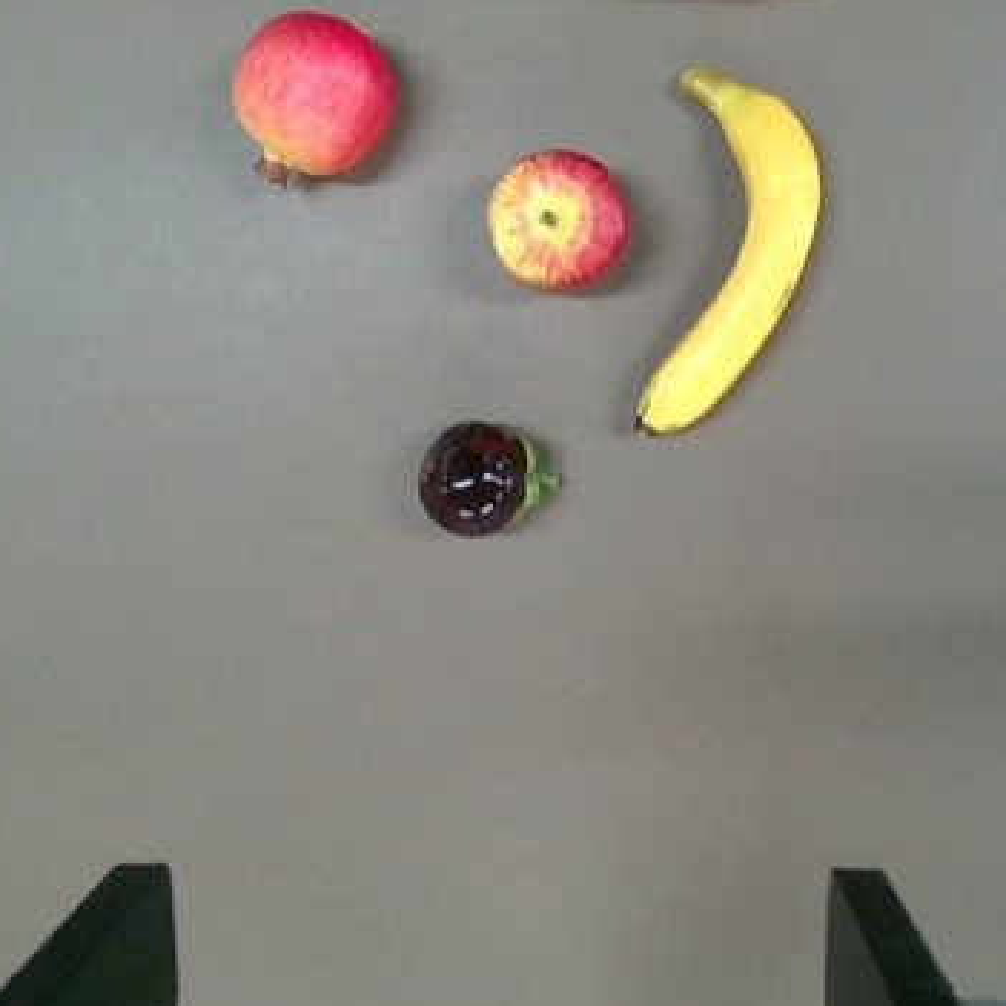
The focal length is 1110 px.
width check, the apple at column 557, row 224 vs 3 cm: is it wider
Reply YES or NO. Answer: YES
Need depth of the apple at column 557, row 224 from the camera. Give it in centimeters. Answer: 54.5 cm
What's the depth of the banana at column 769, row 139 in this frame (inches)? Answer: 22.1 in
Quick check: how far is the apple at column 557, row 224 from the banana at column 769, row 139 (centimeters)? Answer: 11.9 cm
